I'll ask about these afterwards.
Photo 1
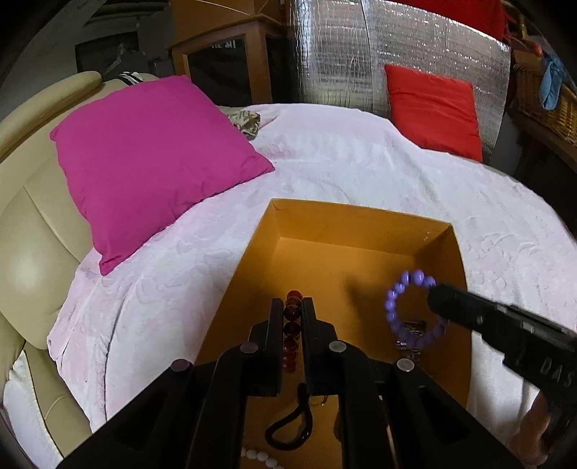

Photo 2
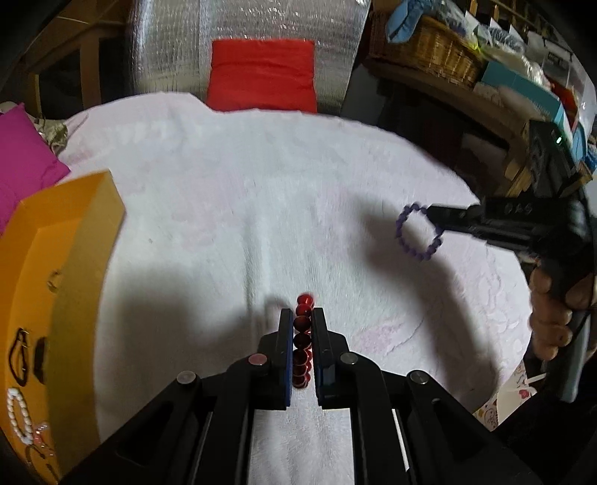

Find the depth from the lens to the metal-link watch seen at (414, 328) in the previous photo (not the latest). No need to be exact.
about 6 inches
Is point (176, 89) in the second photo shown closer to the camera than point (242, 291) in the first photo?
no
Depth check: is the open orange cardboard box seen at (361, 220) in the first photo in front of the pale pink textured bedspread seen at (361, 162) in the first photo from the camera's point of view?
yes
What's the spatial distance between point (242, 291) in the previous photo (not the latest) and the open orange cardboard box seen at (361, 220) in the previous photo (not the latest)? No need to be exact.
about 5 inches
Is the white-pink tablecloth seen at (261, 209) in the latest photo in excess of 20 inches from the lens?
no
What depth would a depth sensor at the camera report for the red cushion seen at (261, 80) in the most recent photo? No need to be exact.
about 24 inches
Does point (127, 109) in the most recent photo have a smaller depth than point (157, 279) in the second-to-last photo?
no
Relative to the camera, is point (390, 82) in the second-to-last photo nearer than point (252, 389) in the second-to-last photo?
no
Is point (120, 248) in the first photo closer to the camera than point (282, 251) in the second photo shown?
no
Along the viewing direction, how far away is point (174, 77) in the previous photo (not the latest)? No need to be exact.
about 14 inches
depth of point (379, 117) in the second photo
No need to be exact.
about 39 inches
